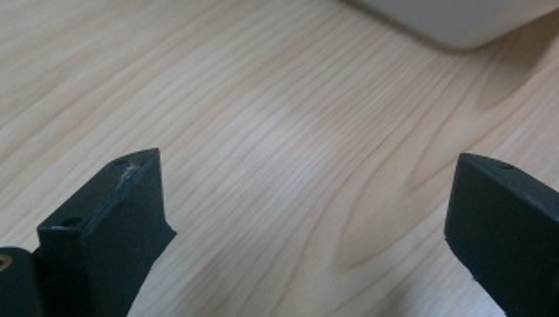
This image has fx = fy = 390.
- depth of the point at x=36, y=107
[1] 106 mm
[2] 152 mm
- 2
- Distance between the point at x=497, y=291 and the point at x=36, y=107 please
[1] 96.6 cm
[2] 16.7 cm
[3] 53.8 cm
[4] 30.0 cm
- 2
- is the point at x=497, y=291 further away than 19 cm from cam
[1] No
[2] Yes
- 1
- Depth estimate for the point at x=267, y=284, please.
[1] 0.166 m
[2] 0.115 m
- 2
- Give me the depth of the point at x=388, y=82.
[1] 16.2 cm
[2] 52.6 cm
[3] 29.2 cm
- 1
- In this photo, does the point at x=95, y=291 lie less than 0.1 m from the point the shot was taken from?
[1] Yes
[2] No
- 1
